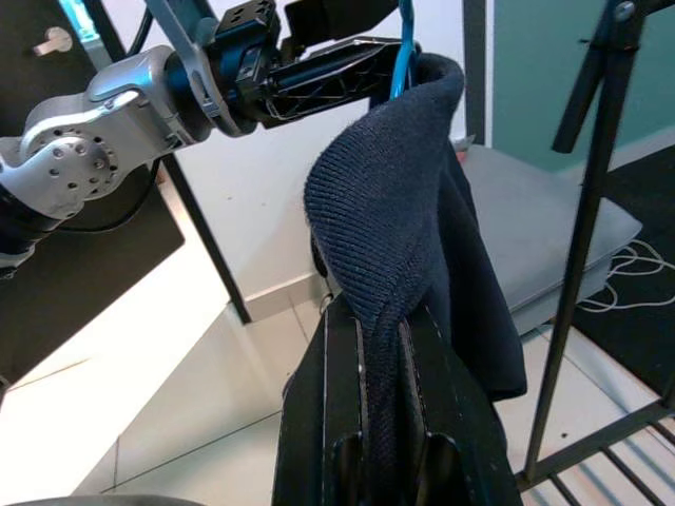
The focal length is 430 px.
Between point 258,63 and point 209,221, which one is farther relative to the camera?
point 209,221

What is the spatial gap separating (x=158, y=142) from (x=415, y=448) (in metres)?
0.241

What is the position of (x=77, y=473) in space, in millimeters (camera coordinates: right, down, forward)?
(-604, 537, 985)

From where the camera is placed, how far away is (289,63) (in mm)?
209

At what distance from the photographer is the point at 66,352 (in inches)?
50.74

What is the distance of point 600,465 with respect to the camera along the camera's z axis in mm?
766

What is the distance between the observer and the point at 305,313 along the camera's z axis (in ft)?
3.988

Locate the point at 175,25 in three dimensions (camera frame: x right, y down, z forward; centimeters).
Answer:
(-7.6, -10.3, 20.1)

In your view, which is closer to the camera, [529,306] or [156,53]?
[156,53]

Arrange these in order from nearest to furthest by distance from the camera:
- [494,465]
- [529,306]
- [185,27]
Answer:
[494,465], [185,27], [529,306]

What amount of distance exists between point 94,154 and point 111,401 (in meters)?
1.085

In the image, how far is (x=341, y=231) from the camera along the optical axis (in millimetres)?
80

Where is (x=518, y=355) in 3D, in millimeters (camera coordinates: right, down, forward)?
(72, 45, 168)

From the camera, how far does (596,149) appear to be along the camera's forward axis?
1.211 ft

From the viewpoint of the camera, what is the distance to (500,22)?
1066mm

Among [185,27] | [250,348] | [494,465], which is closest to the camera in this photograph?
[494,465]

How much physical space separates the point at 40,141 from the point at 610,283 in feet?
3.845

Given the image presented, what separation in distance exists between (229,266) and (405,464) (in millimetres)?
1100

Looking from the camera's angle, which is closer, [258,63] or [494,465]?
[494,465]

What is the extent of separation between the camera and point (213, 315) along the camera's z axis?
1295 mm

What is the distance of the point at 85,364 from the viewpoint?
123.4 centimetres

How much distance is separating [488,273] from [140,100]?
0.667 feet

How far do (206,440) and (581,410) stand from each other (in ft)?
2.675
